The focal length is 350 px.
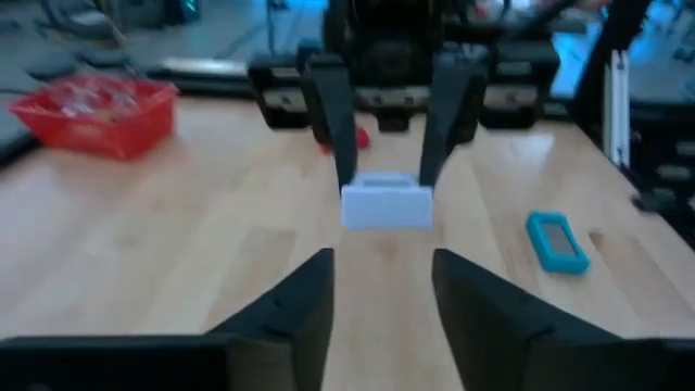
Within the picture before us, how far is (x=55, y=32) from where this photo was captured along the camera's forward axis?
3.390m

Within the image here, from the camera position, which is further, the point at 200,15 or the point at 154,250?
the point at 200,15

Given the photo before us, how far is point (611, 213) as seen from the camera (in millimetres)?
367

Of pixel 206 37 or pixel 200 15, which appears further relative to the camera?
pixel 200 15

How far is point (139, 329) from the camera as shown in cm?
24.6

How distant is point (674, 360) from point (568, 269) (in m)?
0.306

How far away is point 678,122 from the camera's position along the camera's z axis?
51.2cm

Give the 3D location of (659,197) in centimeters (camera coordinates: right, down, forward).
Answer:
(33.7, -0.2, 38.0)

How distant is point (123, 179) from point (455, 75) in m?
0.368

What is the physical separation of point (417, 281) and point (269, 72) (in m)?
0.194

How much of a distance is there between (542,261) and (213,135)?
411mm

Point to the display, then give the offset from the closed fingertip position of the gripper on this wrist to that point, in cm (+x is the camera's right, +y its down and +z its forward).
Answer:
(388, 203), offset (0.4, -1.7, 2.2)

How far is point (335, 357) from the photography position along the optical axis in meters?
0.235

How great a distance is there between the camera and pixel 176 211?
1.140 ft

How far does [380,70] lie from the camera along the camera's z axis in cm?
21.2

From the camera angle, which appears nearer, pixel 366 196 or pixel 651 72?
pixel 366 196

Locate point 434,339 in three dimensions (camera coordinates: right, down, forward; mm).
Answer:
(60, 99, 249)

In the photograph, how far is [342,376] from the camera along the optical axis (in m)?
0.226
